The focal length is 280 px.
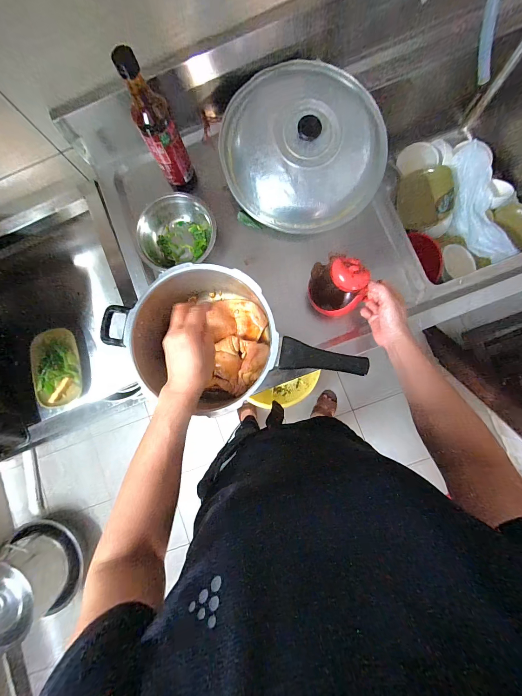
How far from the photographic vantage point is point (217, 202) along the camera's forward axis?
0.640 meters

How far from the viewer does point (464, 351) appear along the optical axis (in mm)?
1160

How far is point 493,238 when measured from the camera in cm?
75.1

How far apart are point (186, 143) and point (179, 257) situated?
0.264 m

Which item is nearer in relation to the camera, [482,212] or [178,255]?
[178,255]

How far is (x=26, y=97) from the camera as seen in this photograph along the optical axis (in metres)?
0.520

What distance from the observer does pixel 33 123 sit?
1.830ft

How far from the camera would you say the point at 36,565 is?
1.203 metres

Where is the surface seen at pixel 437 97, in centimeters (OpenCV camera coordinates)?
(46.1, -65.4, 74.1)

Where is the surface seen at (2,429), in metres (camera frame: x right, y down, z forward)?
(-0.641, 0.201, 0.704)

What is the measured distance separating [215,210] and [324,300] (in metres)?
0.338

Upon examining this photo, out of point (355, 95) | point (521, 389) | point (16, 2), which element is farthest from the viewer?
point (521, 389)

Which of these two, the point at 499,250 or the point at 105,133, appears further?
the point at 499,250

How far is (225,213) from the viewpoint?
64.5 cm

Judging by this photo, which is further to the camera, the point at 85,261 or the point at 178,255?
the point at 85,261

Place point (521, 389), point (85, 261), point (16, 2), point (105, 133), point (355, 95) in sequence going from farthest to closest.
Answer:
point (521, 389) → point (85, 261) → point (105, 133) → point (355, 95) → point (16, 2)

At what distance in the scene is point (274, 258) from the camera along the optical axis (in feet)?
2.149

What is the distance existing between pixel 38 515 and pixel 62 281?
130.7 centimetres

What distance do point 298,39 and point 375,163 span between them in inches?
11.52

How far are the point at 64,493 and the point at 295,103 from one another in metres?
1.881

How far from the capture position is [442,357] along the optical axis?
1242 mm

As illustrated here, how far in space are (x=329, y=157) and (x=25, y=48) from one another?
0.541m

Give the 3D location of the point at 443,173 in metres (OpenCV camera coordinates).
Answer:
(0.487, -0.467, 0.759)
